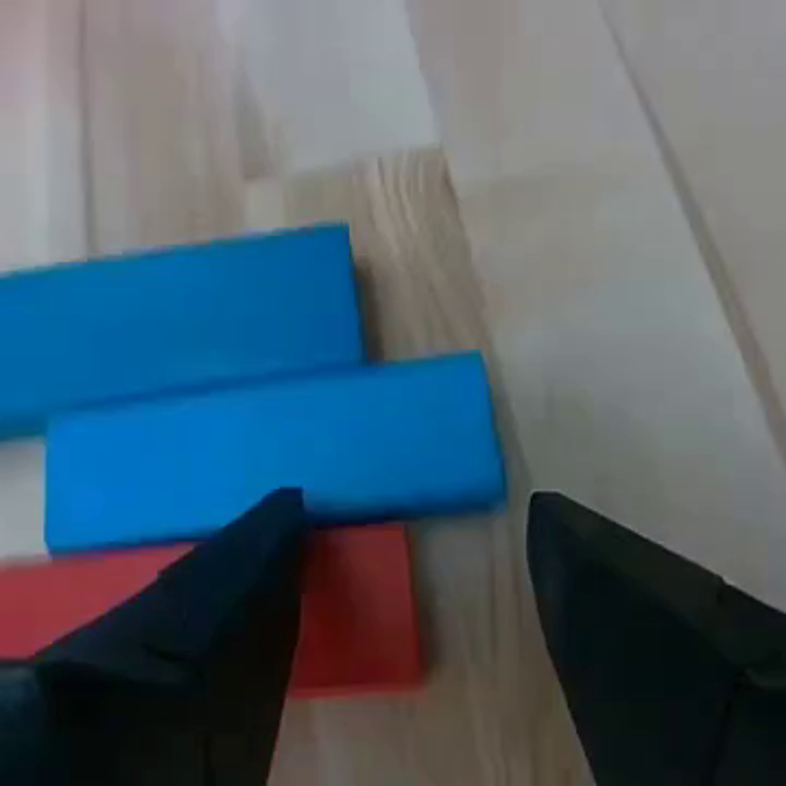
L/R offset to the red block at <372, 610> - 8 mm left.
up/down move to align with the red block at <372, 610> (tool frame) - 11 mm down.
